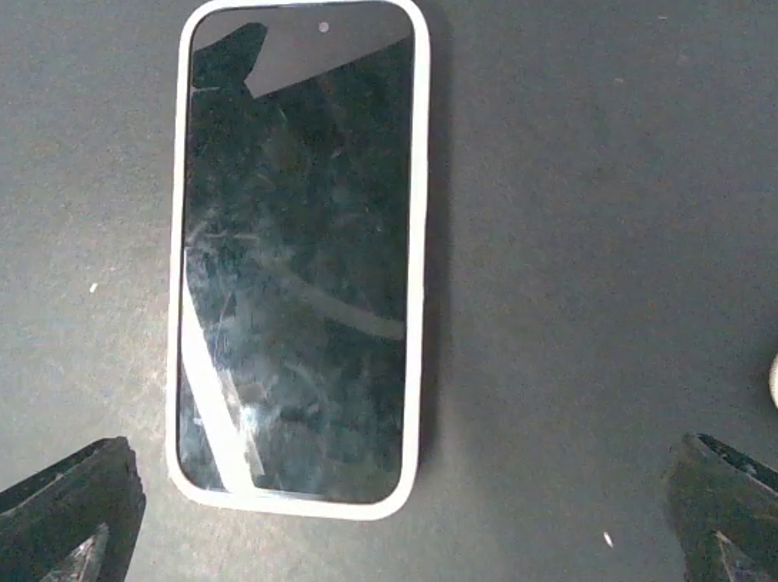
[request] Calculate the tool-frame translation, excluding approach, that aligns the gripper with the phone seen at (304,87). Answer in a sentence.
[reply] The in-plane displacement from the gripper axis to the phone seen at (304,87) amounts to 2.9cm left and 4.9cm up.
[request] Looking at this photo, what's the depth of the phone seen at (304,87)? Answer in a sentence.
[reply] Relative to the camera, the phone seen at (304,87) sits at a depth of 16.4cm.
